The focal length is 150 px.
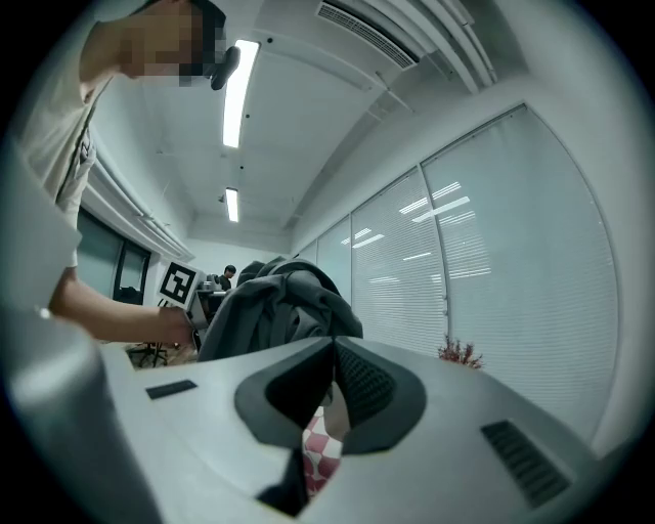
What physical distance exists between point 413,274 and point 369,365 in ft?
4.139

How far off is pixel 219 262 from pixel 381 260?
13.309 feet

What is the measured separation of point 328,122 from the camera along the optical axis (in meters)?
1.633

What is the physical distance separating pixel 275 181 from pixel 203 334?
319.3cm

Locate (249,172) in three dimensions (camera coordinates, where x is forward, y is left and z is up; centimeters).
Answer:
(247.1, 151.5, 164.3)

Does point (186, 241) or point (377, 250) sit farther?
point (186, 241)

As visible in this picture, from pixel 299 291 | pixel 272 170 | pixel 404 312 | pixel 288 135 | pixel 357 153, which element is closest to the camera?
pixel 299 291

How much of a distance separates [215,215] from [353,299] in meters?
4.299

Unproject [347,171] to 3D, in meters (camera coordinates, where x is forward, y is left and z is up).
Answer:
(2.271, -0.277, 1.425)

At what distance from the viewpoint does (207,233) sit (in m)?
3.540

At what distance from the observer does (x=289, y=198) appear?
3.270 meters

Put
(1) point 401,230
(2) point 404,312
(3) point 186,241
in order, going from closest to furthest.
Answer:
(2) point 404,312
(1) point 401,230
(3) point 186,241

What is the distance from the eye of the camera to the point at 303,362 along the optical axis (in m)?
0.070

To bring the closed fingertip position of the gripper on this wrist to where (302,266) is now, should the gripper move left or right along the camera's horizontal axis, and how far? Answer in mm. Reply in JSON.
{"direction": "left", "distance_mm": 40}

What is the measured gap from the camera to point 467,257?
0.801 m

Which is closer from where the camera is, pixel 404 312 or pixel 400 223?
pixel 404 312

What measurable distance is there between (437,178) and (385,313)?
1252 mm

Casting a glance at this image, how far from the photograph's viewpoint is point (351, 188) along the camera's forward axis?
2.110 metres

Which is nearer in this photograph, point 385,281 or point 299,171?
point 385,281

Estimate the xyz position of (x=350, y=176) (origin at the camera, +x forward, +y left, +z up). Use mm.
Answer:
(2172, -309, 1274)

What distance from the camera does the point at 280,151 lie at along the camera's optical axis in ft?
6.906

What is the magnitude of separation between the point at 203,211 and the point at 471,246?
17.124 feet

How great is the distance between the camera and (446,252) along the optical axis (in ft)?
3.064

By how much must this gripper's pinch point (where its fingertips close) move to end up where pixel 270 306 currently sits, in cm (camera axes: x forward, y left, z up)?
(7.5, 6.7, -0.5)

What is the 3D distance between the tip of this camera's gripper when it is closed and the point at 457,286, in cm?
111.8

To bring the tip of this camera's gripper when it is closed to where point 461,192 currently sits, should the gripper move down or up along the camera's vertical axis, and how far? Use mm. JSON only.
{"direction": "up", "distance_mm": 531}

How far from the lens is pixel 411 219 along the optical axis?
1.223 m
